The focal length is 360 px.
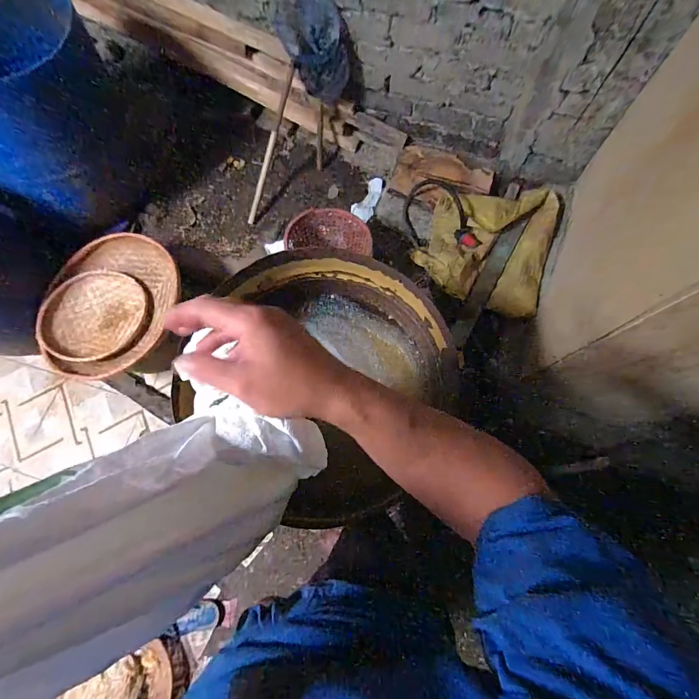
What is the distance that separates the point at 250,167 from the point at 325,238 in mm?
647

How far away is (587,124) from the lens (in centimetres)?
121.0

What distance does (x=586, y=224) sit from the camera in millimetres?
1174

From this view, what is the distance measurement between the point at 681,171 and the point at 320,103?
1248 millimetres

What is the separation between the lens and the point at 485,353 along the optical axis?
4.486 feet

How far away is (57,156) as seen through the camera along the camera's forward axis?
1.27m

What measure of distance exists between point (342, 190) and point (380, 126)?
295 millimetres

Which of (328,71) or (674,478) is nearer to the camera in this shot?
(674,478)

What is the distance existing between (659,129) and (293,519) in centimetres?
127.7

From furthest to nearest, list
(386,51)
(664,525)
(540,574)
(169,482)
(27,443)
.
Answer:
1. (27,443)
2. (386,51)
3. (664,525)
4. (169,482)
5. (540,574)

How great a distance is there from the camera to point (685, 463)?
0.76 metres

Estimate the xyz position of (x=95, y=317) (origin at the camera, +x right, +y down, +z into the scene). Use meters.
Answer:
(-0.999, -0.125, 1.426)

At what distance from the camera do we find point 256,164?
5.368 ft

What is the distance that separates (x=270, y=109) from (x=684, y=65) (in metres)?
1.42

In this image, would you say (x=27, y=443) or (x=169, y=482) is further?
(x=27, y=443)

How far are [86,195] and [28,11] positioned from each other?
52.4 centimetres

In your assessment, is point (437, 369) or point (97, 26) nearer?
point (437, 369)

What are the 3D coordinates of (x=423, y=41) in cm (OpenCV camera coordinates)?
(24.7, -102.4, 120.3)

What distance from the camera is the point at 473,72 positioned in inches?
48.64

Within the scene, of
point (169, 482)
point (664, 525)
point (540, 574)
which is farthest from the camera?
point (664, 525)

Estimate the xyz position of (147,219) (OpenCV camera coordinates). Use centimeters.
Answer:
(-87.1, -56.0, 156.0)

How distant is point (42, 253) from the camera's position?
1358mm

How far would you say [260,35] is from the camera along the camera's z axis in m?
1.35
